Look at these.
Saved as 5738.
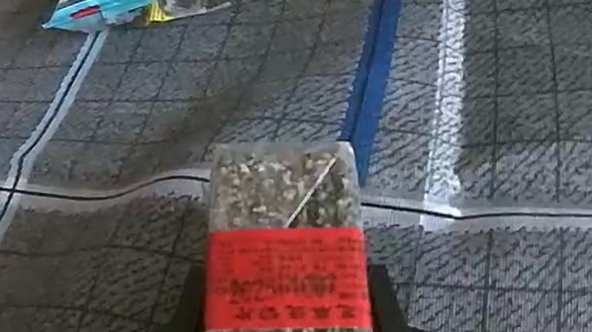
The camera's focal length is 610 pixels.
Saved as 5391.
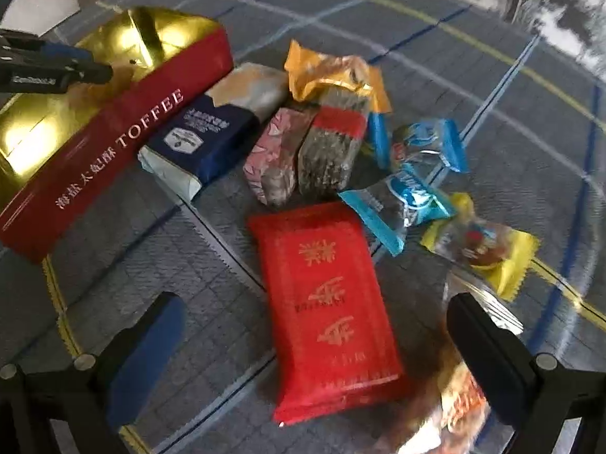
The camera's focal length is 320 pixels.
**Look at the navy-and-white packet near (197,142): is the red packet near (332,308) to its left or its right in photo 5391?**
Right

